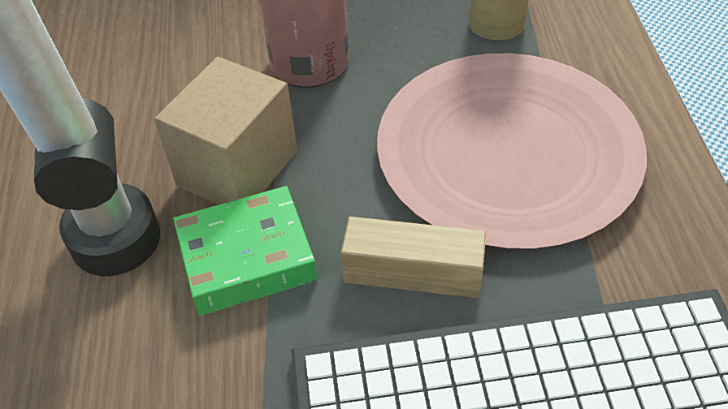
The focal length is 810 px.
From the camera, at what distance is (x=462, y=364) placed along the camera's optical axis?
0.537 meters

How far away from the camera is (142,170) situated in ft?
2.238

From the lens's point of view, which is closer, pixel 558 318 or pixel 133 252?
pixel 558 318

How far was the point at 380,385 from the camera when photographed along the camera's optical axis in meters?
0.530

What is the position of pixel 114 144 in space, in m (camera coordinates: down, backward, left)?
(-0.041, -0.558, 0.171)

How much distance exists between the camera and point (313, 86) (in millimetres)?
729

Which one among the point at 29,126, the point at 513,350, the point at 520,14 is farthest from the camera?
the point at 520,14

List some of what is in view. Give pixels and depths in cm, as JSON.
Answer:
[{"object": "plate", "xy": [512, 149], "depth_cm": 67.3}, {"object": "box", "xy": [244, 250], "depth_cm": 59.1}, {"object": "block", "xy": [413, 256], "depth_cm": 56.6}]

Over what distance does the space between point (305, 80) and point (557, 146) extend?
22.7 centimetres

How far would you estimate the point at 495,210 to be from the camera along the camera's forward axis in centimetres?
63.1

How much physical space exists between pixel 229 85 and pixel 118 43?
221mm

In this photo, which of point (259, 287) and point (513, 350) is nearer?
point (513, 350)

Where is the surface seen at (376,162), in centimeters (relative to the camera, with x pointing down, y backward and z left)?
(-3.5, -67.5, -1.0)

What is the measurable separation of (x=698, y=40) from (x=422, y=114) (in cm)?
168.1

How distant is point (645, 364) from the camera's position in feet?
1.744

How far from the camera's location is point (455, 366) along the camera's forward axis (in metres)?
0.536

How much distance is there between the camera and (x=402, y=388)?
528 millimetres

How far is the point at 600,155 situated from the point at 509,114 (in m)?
0.086
